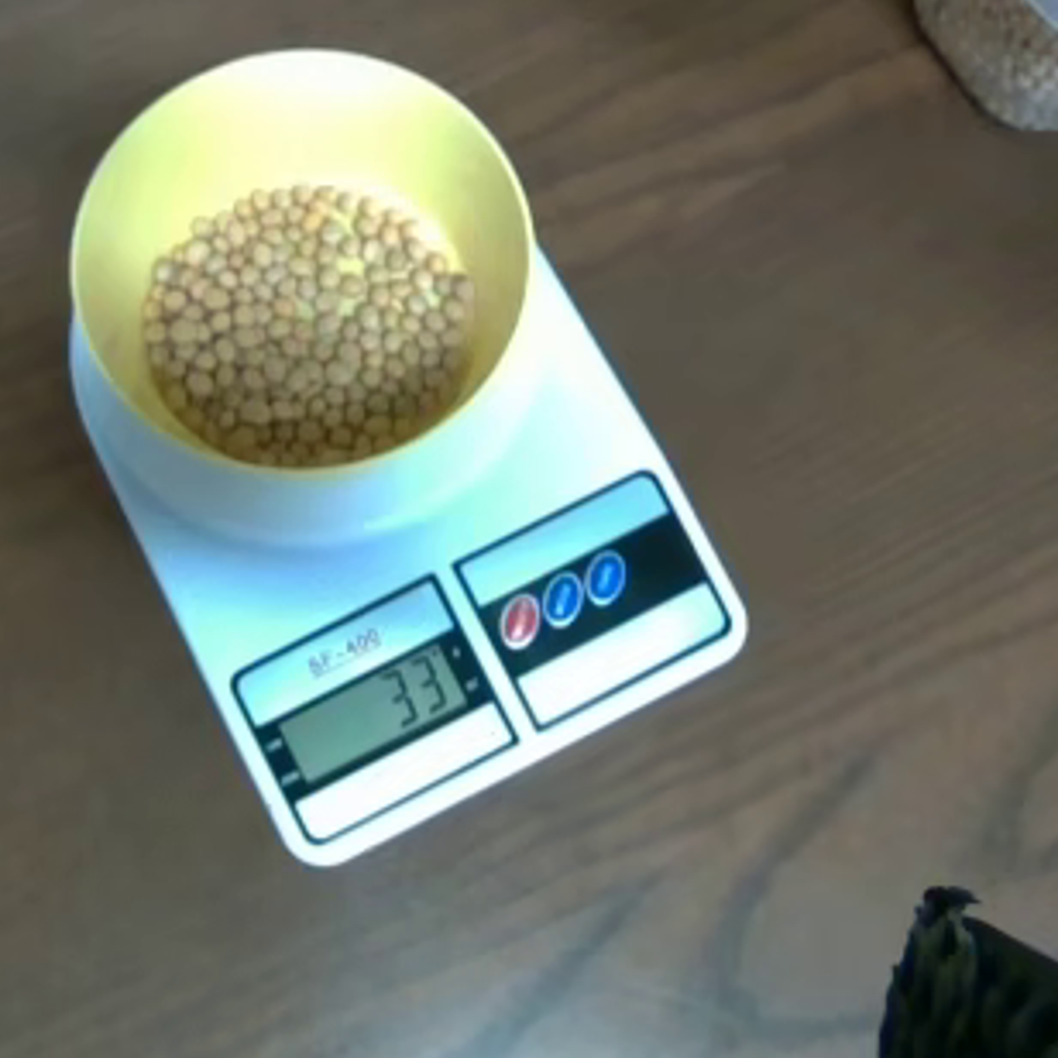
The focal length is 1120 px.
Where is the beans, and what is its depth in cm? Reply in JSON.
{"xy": [307, 310], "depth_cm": 31.9}
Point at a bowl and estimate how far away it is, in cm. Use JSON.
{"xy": [307, 486], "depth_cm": 27.8}
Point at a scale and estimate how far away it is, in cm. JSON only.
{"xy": [194, 602], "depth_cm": 32.4}
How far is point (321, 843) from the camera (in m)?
0.317
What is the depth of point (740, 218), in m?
0.379
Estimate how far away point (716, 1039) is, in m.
0.318
